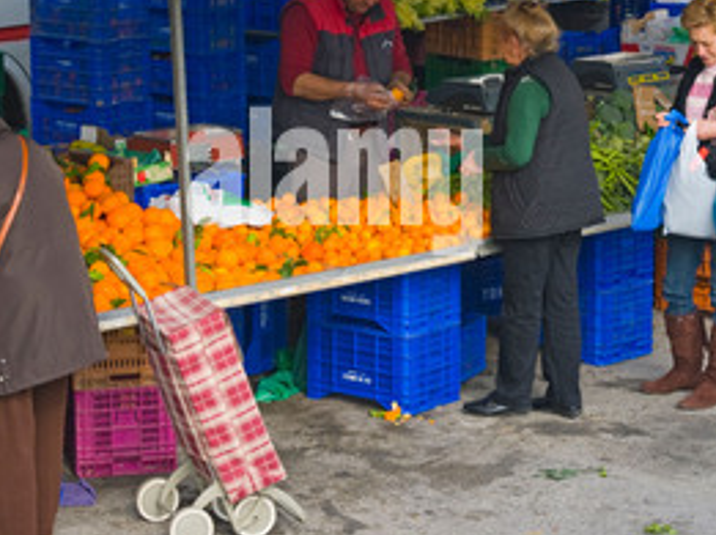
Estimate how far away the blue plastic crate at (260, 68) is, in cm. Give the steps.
Edge pixels: (263, 35), (260, 103)
Physical size ≈ 41.5 cm
Size in pixels = √((263 - 260)² + (103 - 35)²) = 68 px
Focal length ≈ 2050 px
Depth = focal length · physical size / size in pixels = 2050 · 41.5 / 68 = 1251.1 cm
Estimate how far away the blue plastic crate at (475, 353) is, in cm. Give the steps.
Edge pixels: (474, 314), (473, 379)
Physical size ≈ 32.2 cm
Size in pixels = √((474 - 473)² + (379 - 314)²) = 65 px
Depth = focal length · physical size / size in pixels = 2050 · 32.2 / 65 = 1015.5 cm
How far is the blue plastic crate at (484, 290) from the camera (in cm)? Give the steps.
Edge pixels: (490, 254), (490, 318)
Physical size ≈ 33.1 cm
Size in pixels = 318 - 254 = 64 px
Depth = focal length · physical size / size in pixels = 2050 · 33.1 / 64 = 1060.2 cm
